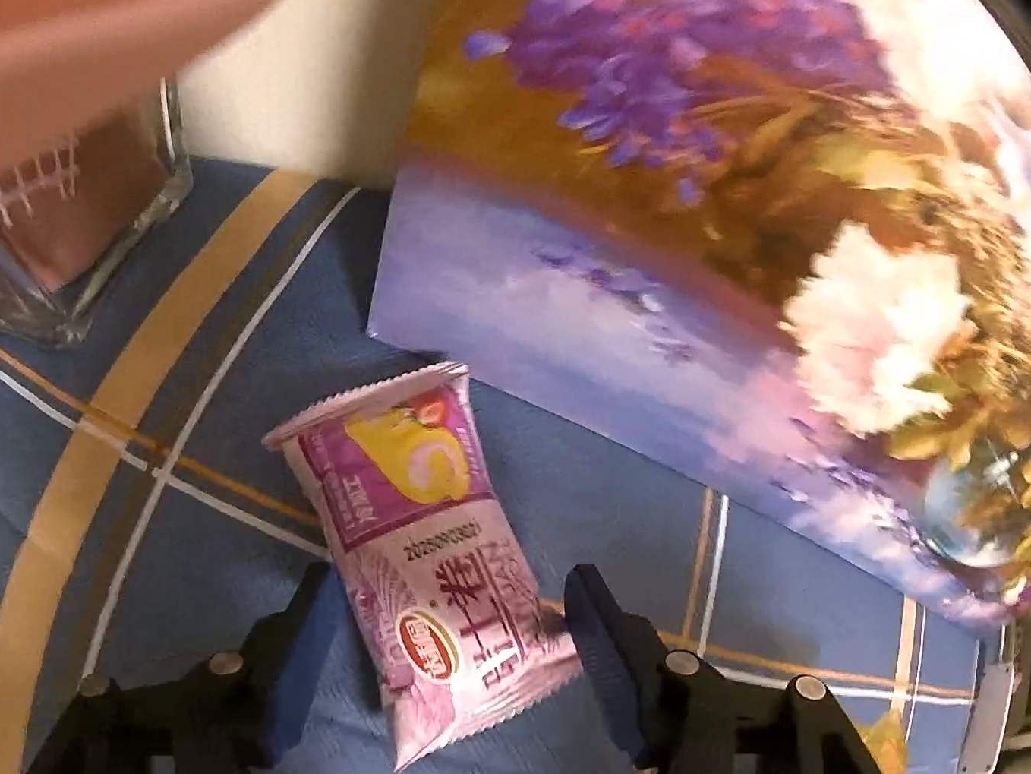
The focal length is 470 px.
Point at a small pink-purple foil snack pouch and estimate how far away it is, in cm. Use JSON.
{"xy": [465, 646], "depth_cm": 10.2}
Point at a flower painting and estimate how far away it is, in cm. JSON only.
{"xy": [726, 200], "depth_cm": 8.8}
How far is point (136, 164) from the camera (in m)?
0.135
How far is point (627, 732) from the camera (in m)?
0.067
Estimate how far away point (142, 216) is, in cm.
15.9
